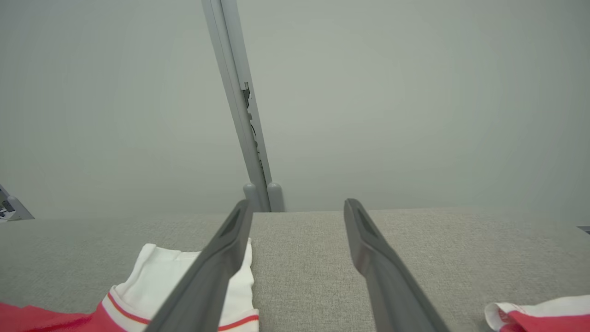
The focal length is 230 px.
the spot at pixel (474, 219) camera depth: 0.275 m
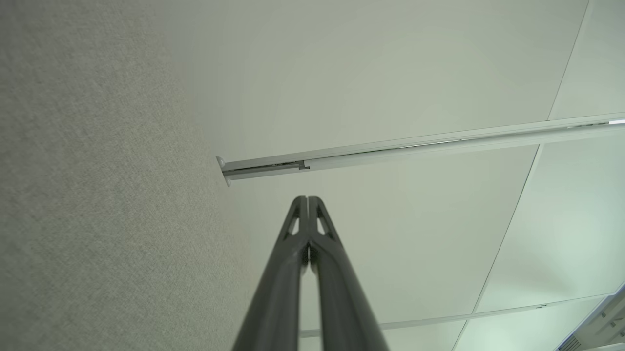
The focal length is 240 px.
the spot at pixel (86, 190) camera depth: 0.154 m
